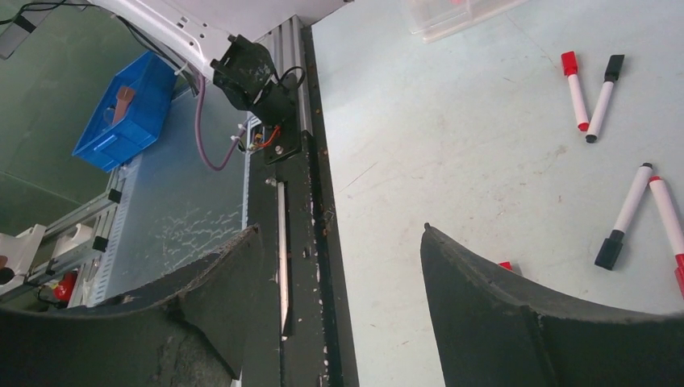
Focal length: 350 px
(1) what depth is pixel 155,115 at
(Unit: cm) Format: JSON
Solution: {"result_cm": 83}
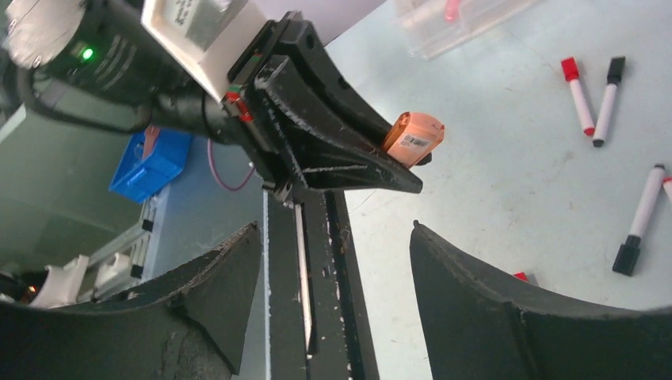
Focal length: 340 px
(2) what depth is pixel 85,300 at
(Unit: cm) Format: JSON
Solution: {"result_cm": 83}
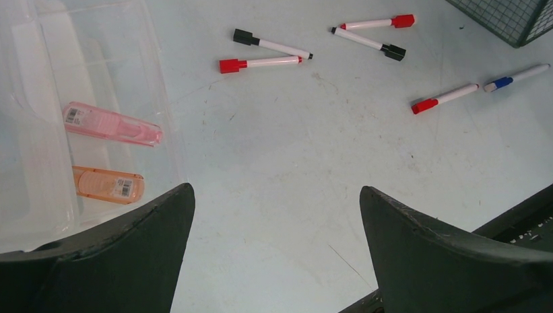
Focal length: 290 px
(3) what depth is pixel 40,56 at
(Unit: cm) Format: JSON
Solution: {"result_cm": 21}
